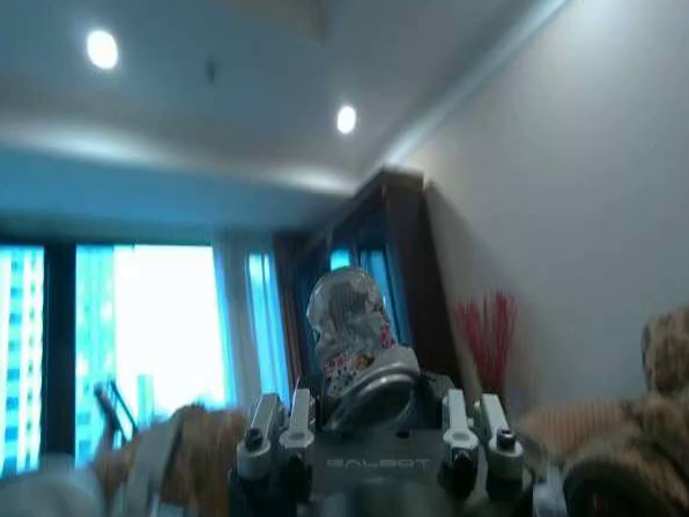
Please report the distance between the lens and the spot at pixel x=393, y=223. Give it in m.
About 2.47 m.
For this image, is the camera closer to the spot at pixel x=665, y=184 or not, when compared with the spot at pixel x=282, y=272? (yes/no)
Yes.
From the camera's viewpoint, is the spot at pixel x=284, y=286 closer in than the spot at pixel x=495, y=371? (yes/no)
No.
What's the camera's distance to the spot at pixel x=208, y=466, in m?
About 1.40 m.
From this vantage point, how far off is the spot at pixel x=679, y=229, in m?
About 1.59 m.
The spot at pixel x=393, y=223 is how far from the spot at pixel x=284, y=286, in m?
About 1.52 m.
